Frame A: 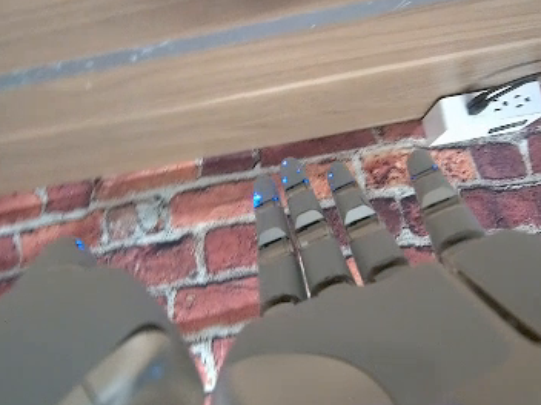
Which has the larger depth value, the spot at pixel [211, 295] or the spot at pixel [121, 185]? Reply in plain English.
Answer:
When the spot at pixel [211, 295] and the spot at pixel [121, 185] are compared by camera distance, the farther is the spot at pixel [121, 185].
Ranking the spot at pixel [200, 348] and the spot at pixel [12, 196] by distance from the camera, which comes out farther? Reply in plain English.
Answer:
Measured from the camera, the farther of the spot at pixel [200, 348] and the spot at pixel [12, 196] is the spot at pixel [12, 196].
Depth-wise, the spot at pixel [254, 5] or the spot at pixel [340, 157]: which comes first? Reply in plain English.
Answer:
Of the spot at pixel [254, 5] and the spot at pixel [340, 157], nearest the camera position is the spot at pixel [254, 5].
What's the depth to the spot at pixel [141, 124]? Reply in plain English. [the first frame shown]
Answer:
The depth at the spot at pixel [141, 124] is 41.5 cm.
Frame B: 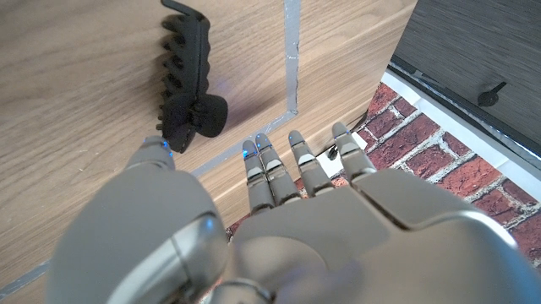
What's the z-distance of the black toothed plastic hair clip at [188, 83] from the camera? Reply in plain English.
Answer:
The distance between the lens and the black toothed plastic hair clip at [188, 83] is 14.3 cm.
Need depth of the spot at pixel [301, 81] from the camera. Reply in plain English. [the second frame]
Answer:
Seen from the camera, the spot at pixel [301, 81] lies at a depth of 25.2 cm.
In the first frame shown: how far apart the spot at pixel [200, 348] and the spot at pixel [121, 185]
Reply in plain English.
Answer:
The distance from the spot at pixel [200, 348] to the spot at pixel [121, 185] is 26.8 cm.
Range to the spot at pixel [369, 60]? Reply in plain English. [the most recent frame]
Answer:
The distance from the camera to the spot at pixel [369, 60] is 30.7 cm.
